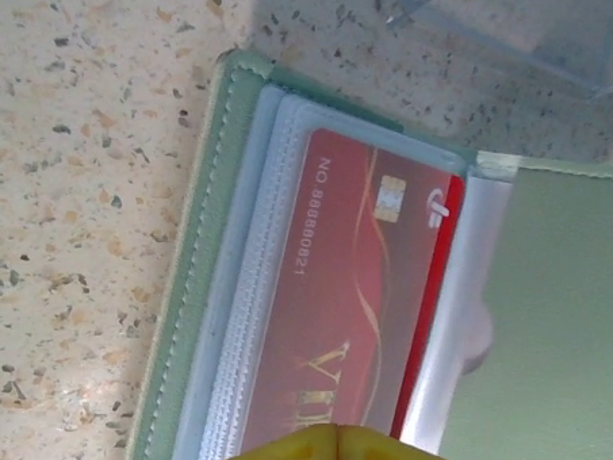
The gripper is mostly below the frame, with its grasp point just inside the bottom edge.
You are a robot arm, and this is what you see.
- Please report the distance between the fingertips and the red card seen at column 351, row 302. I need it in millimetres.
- 46 millimetres
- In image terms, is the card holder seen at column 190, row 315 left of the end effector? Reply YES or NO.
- YES
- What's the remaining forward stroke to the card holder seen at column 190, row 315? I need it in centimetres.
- 2.9 centimetres
